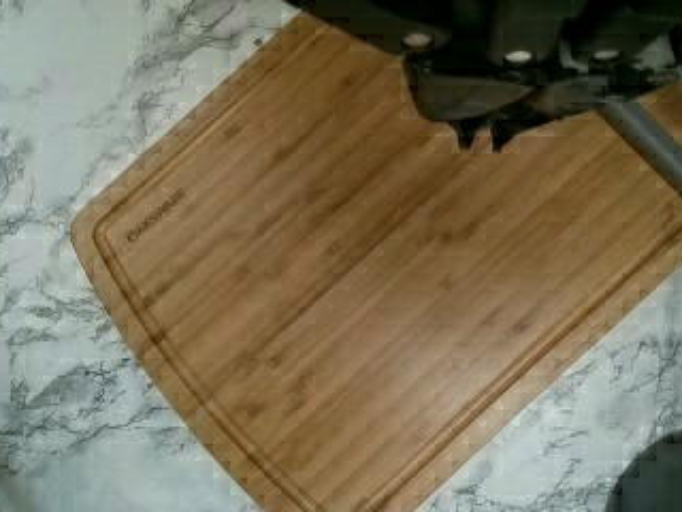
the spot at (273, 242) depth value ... 43.4 cm.
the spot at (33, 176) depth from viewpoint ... 47.0 cm.
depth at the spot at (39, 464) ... 44.3 cm.
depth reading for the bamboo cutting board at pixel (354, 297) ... 42.3 cm.
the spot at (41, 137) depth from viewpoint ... 47.3 cm.
